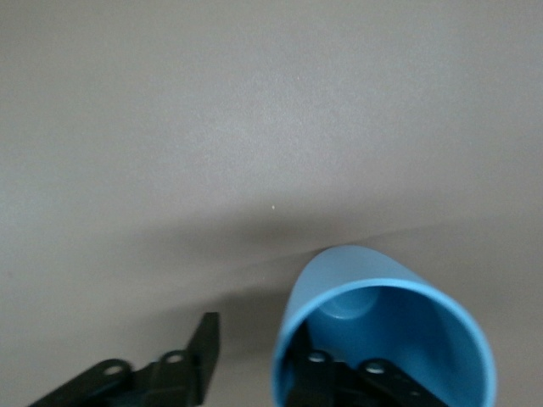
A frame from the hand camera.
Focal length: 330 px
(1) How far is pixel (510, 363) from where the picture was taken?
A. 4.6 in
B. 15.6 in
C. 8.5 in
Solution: C. 8.5 in
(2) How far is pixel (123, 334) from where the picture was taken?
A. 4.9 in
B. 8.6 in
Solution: B. 8.6 in
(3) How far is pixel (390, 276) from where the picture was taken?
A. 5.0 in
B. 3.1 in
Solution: A. 5.0 in
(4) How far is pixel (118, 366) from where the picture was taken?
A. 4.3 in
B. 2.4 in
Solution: A. 4.3 in
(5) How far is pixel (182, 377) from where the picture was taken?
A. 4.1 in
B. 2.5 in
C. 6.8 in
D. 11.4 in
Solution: A. 4.1 in
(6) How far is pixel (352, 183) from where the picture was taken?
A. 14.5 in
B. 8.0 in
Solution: B. 8.0 in
